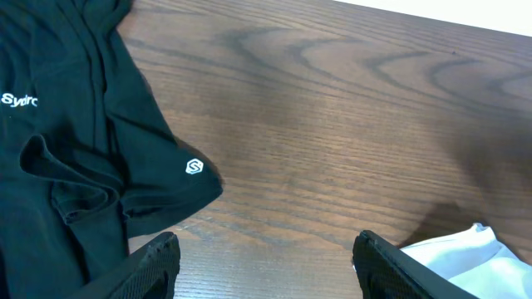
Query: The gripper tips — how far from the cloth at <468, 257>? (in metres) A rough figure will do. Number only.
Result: 0.33
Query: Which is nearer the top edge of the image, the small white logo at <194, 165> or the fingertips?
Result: the small white logo at <194, 165>
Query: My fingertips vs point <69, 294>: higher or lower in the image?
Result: higher
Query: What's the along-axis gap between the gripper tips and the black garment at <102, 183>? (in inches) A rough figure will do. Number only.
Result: 6
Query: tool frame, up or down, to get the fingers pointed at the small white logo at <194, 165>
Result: down
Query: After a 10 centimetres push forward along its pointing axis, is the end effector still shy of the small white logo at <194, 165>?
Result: yep
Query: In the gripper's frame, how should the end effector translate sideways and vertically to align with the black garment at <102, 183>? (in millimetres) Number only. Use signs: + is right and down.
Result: (-157, 69)
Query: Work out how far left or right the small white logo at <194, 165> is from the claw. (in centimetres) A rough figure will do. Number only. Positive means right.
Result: -8
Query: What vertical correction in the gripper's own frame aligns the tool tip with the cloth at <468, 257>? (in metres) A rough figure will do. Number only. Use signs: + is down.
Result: 0.18
